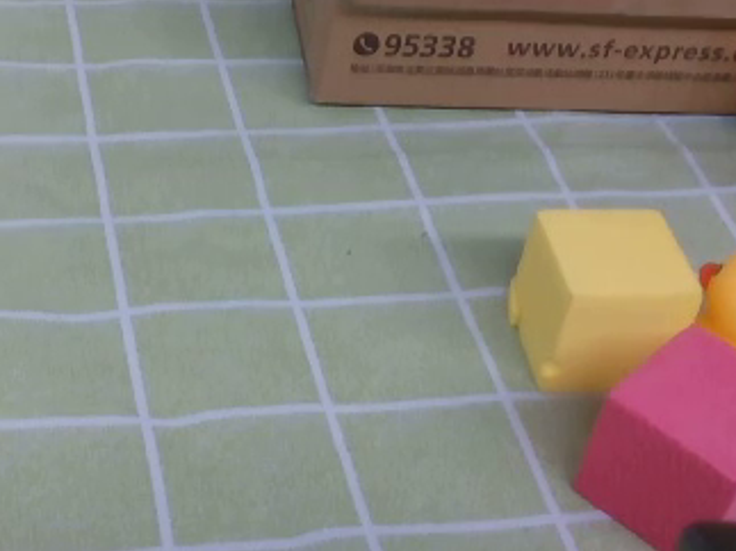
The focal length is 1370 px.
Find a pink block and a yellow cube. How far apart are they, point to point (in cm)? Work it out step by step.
Pink block: at (693, 436), depth ~ 31.8 cm
Yellow cube: at (602, 290), depth ~ 35.4 cm
Gap across the image ~ 3.5 cm
Depth gap = 35.4 - 31.8 = 3.6 cm
Total distance = sqrt(gap across the image**2 + depth gap**2) = sqrt(3.5**2 + 3.6**2) = 5.0 cm
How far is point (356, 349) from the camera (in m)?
0.38
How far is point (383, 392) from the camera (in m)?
0.37
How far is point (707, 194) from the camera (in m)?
0.45
